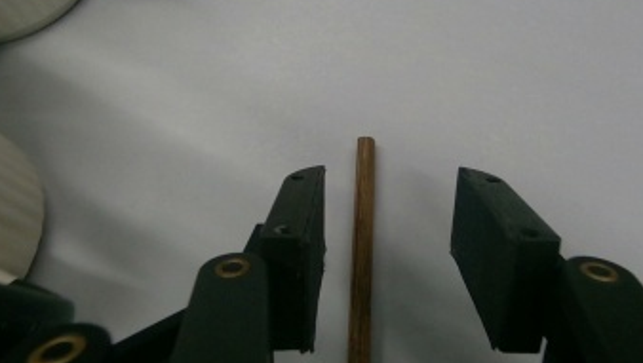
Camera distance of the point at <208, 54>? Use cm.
16.6 cm.
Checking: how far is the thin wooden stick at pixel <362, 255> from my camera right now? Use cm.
12.5 cm.
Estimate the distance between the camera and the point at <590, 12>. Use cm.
16.3 cm.
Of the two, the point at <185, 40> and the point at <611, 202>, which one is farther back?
The point at <185, 40>.
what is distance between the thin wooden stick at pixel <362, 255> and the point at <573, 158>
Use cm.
8.0 cm.
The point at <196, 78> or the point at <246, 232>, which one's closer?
The point at <246, 232>.
